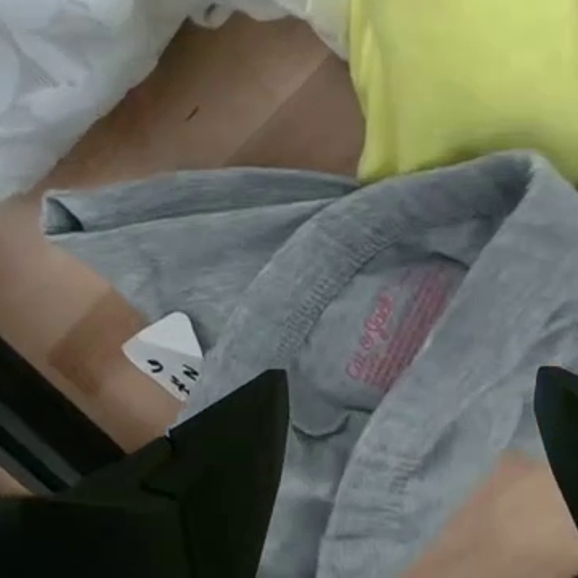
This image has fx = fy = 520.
**Question:** How far is the grey cloth at pixel 403,305 from the end effector fingertips? (Unit: centimetres) Reply in plain English.
**Answer:** Distance from the fingertips to the grey cloth at pixel 403,305: 3.7 cm.

